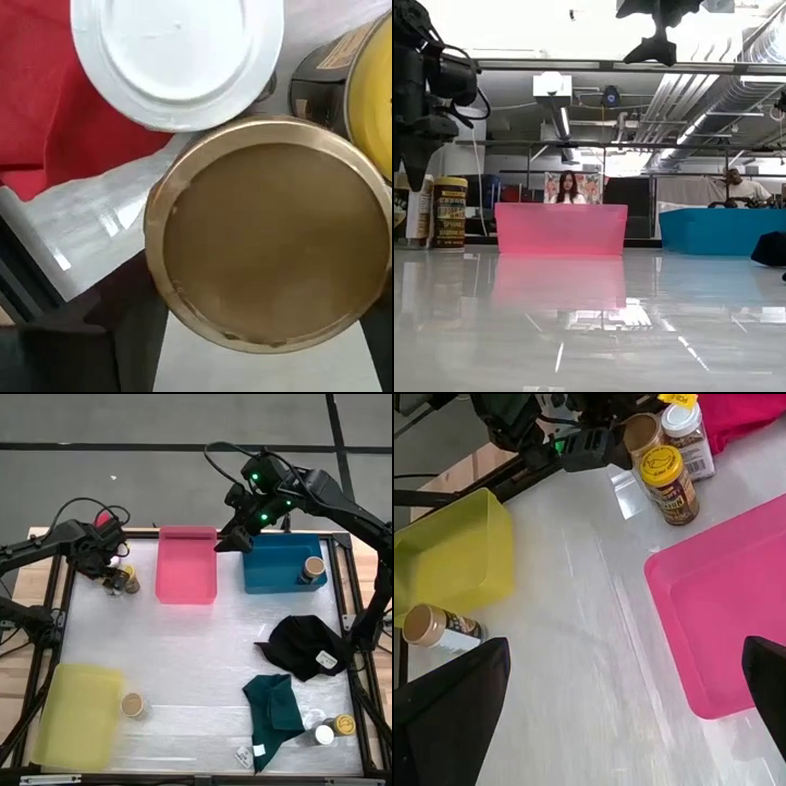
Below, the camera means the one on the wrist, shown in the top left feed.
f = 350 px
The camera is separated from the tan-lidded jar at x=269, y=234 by 3 in.
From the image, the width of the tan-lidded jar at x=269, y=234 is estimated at 2 in.
